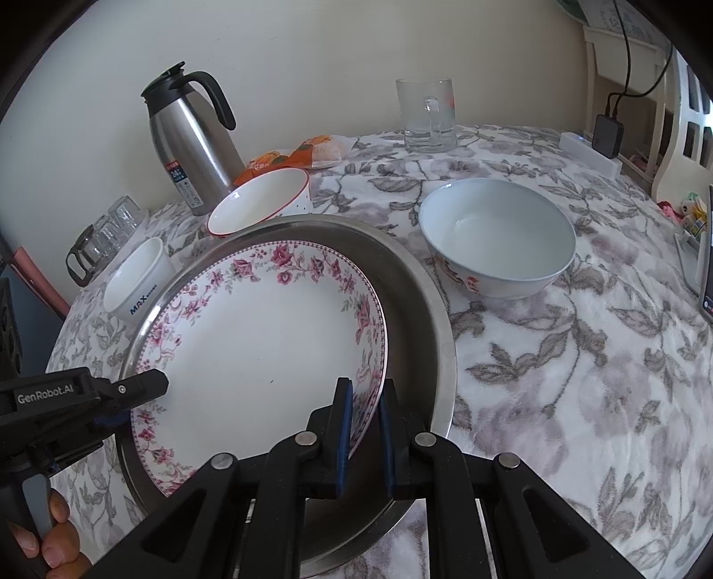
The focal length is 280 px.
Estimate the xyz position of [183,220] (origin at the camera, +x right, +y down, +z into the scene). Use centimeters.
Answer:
(-33.4, -17.6, 41.4)

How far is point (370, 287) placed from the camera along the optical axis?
14.1 centimetres

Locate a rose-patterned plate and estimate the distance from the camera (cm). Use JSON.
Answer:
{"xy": [258, 343], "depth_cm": 17.4}

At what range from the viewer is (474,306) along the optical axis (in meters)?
0.187

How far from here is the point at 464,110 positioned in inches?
15.67

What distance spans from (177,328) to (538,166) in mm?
453

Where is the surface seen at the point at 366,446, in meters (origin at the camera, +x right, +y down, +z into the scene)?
(0.002, 0.055, 0.103)

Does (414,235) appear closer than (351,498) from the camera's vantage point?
No

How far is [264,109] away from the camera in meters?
0.404

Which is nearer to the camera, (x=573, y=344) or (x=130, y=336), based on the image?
(x=573, y=344)

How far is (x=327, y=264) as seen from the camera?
170 millimetres

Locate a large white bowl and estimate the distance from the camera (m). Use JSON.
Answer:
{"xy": [498, 239], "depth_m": 0.187}

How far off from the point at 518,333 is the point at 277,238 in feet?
0.610

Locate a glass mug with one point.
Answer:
(427, 116)

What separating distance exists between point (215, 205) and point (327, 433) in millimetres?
445

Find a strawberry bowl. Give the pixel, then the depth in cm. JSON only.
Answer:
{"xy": [262, 200], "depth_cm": 28.8}

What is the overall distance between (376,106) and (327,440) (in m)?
0.552

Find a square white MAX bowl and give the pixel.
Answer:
(137, 281)

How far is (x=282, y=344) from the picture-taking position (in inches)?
6.62

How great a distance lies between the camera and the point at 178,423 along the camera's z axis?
144 mm

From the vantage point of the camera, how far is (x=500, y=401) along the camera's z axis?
146 millimetres

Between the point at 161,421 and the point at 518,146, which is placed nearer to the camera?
the point at 161,421

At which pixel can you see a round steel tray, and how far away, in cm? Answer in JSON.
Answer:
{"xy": [427, 302], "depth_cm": 12.9}
